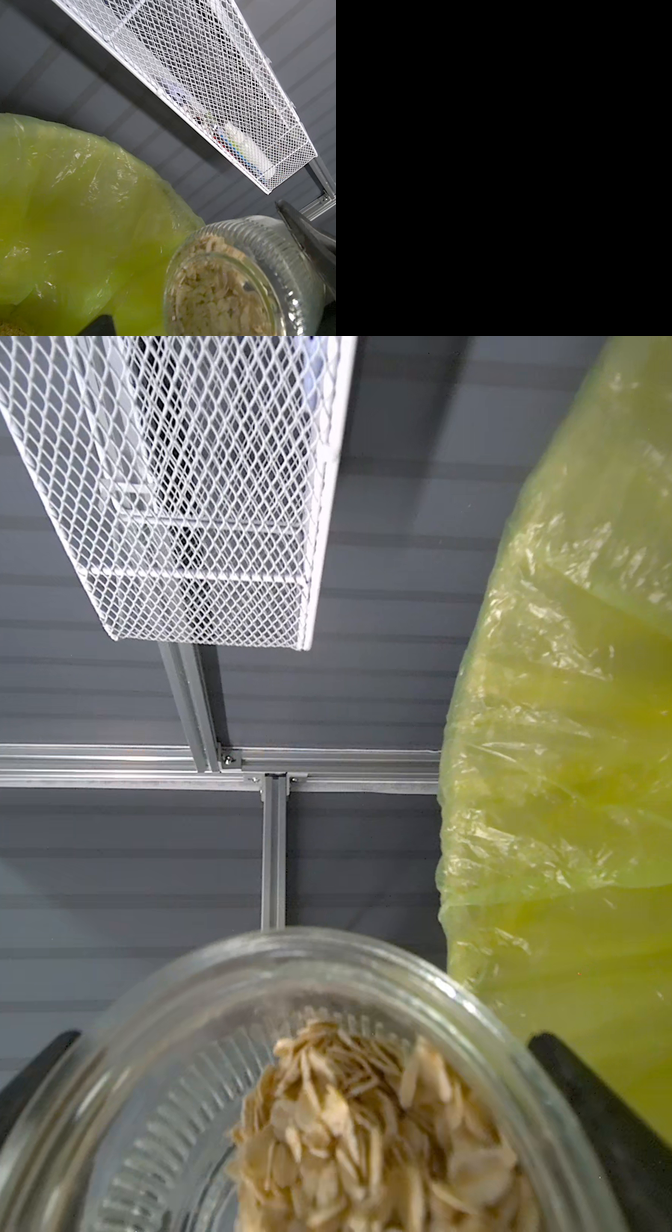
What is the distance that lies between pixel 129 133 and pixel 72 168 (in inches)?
7.93

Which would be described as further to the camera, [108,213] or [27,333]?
[27,333]

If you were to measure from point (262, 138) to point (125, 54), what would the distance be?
0.298m

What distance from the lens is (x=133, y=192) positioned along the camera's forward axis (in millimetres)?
314

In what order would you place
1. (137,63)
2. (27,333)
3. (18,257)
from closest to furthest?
(137,63), (18,257), (27,333)

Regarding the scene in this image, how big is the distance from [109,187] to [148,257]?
9.1 cm

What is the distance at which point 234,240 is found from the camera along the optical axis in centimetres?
11.2

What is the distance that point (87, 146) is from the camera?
10.70 inches

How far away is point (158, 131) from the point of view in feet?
1.542

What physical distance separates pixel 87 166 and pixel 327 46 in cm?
40.4

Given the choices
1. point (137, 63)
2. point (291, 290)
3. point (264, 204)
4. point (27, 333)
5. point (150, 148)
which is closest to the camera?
point (291, 290)

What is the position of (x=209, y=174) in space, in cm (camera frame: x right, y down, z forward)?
(9.0, 1.3, 55.9)

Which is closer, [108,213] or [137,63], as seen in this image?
[137,63]

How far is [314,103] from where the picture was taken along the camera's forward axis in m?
0.466

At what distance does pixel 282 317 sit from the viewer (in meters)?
0.094

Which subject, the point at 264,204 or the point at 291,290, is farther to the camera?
the point at 264,204

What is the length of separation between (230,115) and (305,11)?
18.2 cm

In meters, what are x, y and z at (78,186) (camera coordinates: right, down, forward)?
(-0.081, 0.017, 0.285)

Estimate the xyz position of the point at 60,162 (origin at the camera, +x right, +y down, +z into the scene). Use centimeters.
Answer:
(-8.8, -0.4, 26.1)

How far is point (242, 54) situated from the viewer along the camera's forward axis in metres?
0.358

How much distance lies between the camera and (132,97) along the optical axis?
0.423 meters

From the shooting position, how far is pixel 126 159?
0.983ft
